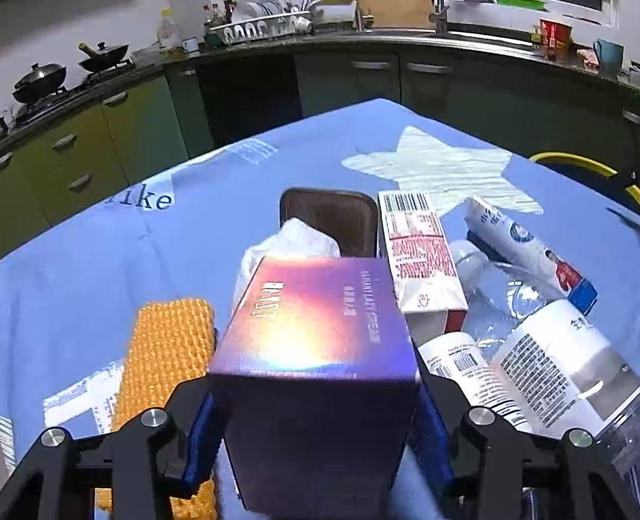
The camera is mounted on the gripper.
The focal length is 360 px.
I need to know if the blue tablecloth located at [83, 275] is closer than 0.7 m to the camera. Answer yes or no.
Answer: Yes
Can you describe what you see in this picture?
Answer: Your black gripper is around a shiny purple box on a blue-covered table with an orange-yellow textured item, a brown tray, cartons and a clear bottle, with green kitchen cabinets and a stove in the background.
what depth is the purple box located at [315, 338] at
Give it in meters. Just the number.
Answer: 0.091
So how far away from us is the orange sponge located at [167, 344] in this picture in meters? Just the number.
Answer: 0.189
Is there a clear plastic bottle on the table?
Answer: Yes, a clear plastic bottle is lying on the right side of the table.
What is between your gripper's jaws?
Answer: A shiny purple box
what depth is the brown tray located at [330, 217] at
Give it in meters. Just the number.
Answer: 0.231
